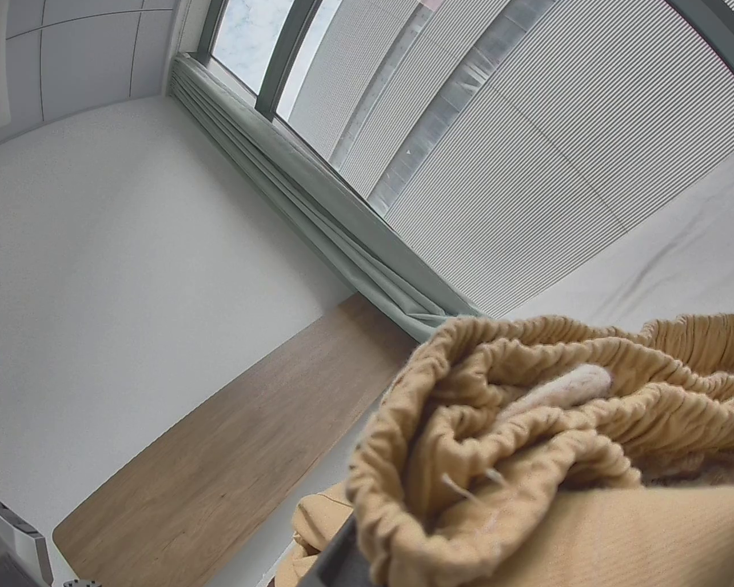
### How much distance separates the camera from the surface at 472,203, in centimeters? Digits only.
101.3

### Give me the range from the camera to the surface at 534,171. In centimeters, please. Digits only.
84.0

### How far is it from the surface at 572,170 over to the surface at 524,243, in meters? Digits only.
0.294

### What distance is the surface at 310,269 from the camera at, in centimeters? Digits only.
138.3

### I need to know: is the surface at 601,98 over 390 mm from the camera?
yes

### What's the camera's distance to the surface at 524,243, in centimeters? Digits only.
93.9

